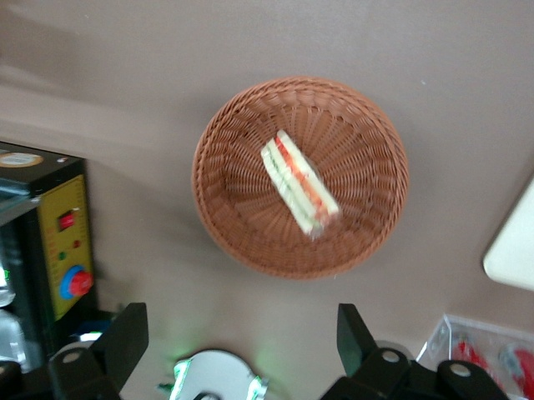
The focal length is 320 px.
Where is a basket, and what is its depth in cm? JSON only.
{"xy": [338, 128], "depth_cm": 44.4}
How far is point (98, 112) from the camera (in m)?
0.49
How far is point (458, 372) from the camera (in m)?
0.09
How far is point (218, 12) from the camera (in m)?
0.41
